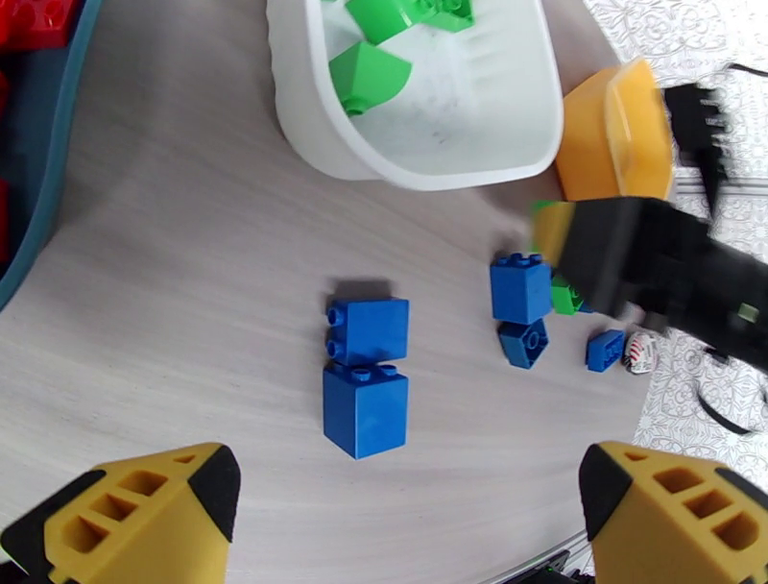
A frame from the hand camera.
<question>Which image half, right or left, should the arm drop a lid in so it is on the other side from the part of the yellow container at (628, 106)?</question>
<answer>Left</answer>
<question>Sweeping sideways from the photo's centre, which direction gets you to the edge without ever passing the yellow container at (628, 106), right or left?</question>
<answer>Left</answer>
